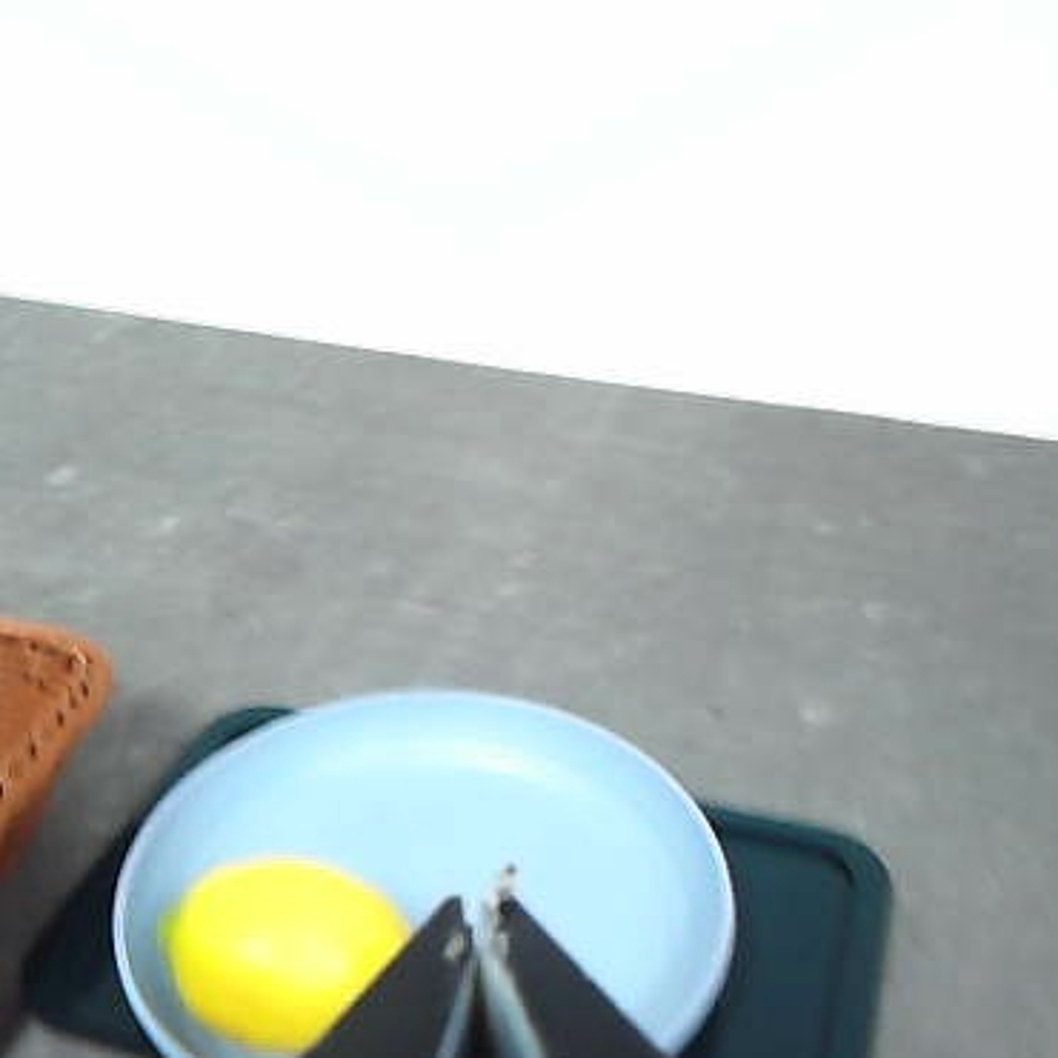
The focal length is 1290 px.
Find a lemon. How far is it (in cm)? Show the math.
Pixel: (273, 942)
Endpoints: (202, 1022), (337, 871)
Size in the image = √((337 - 202)² + (1022 - 871)²) = 203 px
Physical size ≈ 5.8 cm
Depth = focal length × physical size / size in the image = 1290 × 5.8 / 203 = 36.9 cm
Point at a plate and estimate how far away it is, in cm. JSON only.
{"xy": [418, 793], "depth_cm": 47.8}
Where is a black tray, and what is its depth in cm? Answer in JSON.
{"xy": [782, 1045], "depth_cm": 40.4}
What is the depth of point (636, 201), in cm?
71.4
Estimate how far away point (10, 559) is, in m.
0.62
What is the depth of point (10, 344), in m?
0.81
